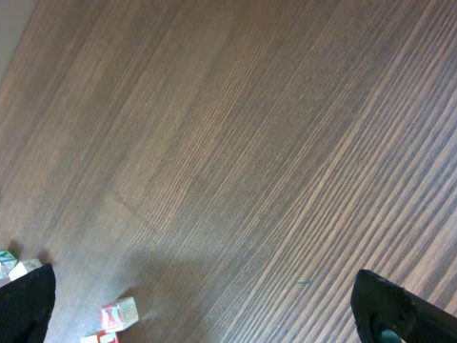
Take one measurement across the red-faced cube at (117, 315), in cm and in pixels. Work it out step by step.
Physical size ≈ 4.2 cm
Edges: (100, 320), (137, 311)
Size in pixels = sqrt((137 - 100)^2 + (320 - 311)^2) = 38 px
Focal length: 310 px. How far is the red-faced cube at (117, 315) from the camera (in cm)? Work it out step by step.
Distance from the camera = focal length * physical size / size in pixels = 310 * 4.2 / 38 = 34.3 cm
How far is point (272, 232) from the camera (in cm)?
32.3
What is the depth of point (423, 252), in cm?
27.3
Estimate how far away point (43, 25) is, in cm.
48.4
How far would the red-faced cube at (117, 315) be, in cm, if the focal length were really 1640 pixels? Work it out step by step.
Distance from the camera = focal length * physical size / size in pixels = 1640 * 4.2 / 38 = 181.3 cm
